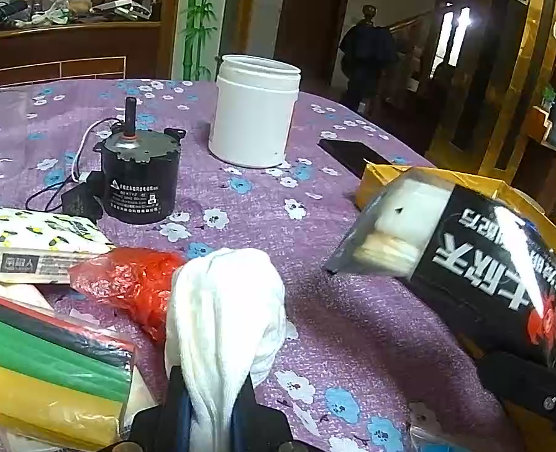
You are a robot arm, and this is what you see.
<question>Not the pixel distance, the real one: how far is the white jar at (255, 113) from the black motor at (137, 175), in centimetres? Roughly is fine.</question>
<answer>15</answer>
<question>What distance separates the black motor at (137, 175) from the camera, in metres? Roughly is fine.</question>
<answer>0.24</answer>
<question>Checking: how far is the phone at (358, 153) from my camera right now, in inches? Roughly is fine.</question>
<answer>19</answer>
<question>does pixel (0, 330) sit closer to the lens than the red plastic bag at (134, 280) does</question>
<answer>Yep.</answer>
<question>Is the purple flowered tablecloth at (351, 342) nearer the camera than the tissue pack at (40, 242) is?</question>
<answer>Nope.</answer>
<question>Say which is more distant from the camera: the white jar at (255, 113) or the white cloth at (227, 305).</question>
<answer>white jar</answer>
